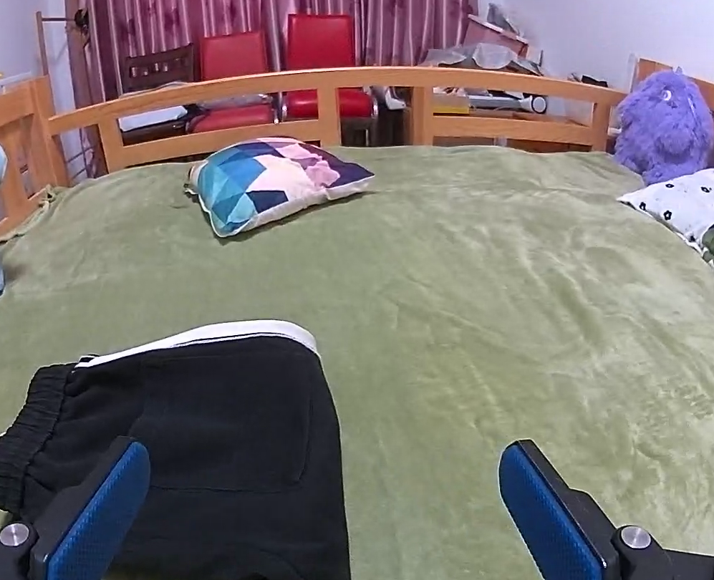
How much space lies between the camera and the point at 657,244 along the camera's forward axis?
80.2 cm

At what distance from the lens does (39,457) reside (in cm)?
29.7

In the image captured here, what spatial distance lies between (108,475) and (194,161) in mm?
1283

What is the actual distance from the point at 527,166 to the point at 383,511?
1.088 meters

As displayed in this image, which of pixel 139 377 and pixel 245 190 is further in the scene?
pixel 245 190

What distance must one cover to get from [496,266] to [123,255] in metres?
0.683

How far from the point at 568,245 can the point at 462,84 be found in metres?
0.660

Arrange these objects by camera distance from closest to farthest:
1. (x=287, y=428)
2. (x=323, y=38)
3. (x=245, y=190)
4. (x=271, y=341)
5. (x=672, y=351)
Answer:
(x=287, y=428)
(x=271, y=341)
(x=672, y=351)
(x=245, y=190)
(x=323, y=38)

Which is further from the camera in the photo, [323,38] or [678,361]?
[323,38]

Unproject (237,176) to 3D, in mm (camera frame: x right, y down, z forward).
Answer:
(-235, -229, 840)

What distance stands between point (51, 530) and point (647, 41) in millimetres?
1918

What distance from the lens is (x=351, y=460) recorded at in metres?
0.397

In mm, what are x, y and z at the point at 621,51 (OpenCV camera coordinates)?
(1087, -979, 1368)

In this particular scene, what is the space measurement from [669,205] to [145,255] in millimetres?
1206

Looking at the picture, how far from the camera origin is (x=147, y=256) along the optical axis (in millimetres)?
761

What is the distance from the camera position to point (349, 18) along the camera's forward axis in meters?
2.059

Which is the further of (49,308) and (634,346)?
(49,308)

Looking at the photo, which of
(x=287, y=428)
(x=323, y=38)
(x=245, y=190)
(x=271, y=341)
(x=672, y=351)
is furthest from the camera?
(x=323, y=38)

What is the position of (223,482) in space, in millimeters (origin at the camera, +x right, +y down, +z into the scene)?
(-108, 158, 326)

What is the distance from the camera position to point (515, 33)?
1.954 meters

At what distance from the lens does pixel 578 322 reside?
1.883 feet

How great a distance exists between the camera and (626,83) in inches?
54.67

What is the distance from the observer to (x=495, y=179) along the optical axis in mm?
1078
